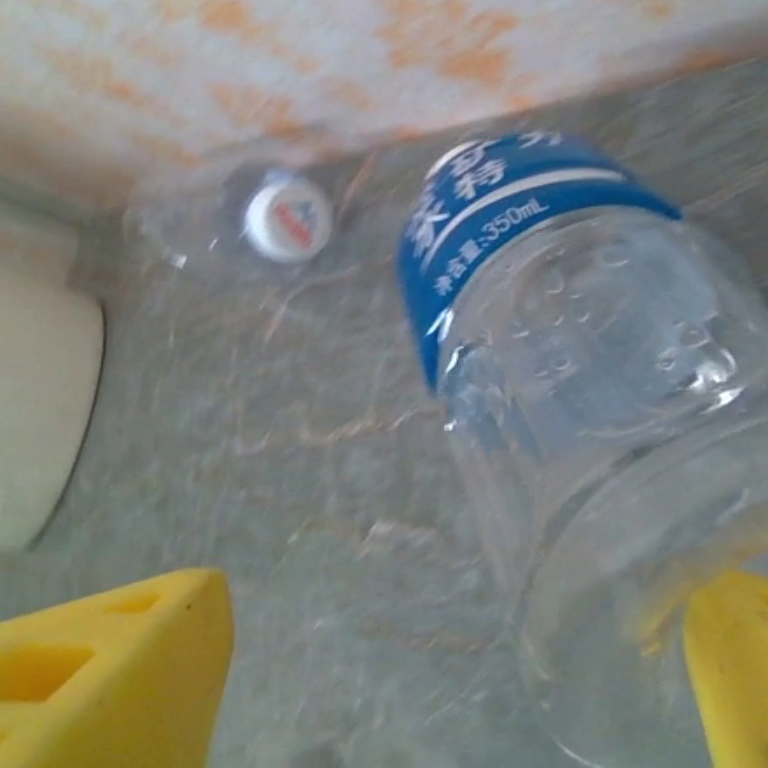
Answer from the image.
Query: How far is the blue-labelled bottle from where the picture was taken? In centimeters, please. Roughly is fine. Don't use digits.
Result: twelve centimetres
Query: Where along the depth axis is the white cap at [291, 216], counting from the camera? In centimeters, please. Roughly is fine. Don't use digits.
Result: twenty-eight centimetres
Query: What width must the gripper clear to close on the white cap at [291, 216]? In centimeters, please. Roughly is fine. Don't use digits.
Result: four centimetres
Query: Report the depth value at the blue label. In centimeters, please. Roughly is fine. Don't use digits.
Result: fifteen centimetres
